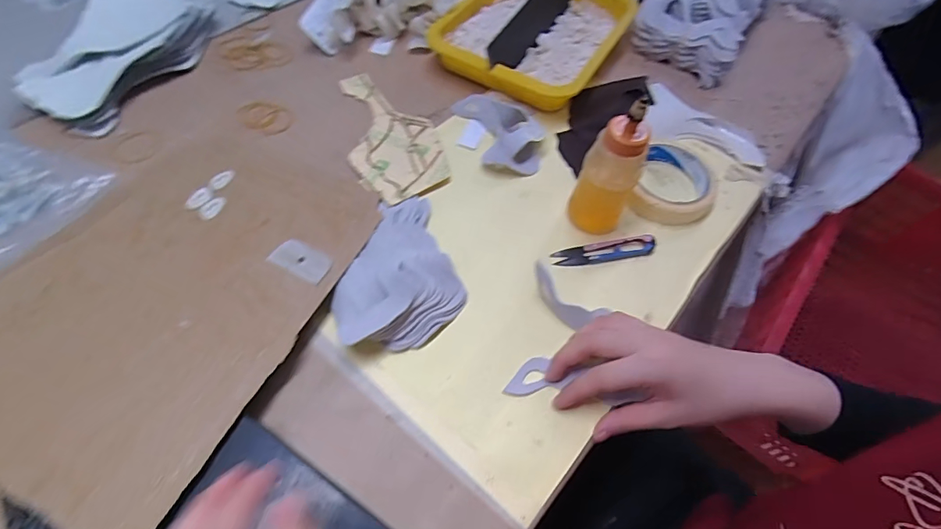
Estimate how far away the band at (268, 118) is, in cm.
49.2
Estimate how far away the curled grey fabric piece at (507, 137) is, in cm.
49.0
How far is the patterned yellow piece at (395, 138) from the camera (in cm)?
49.6
